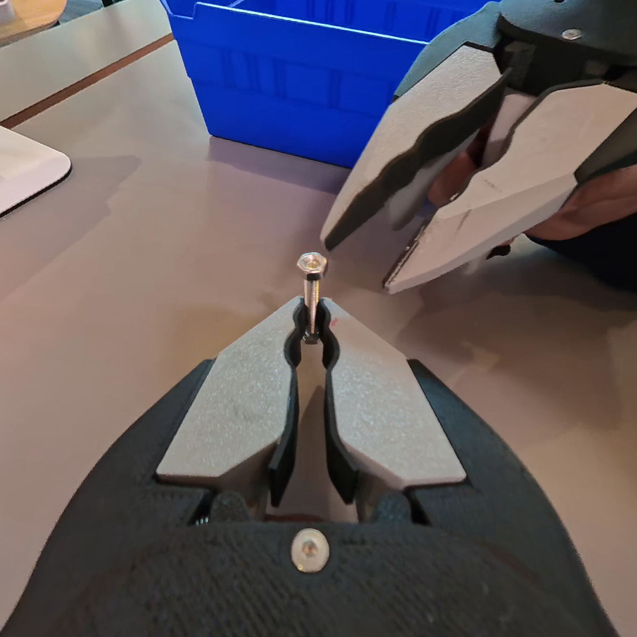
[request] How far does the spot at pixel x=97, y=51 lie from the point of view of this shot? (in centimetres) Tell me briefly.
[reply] About 44.0 cm.
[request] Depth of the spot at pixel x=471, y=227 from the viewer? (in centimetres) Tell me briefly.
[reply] 10.1 cm or so.
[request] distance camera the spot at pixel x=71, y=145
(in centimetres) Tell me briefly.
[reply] Somewhere near 31.1 cm.
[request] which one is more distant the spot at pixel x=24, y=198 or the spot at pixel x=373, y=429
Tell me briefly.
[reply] The spot at pixel x=24, y=198 is more distant.
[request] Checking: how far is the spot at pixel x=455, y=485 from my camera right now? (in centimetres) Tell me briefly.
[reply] Maybe 6.3 cm.
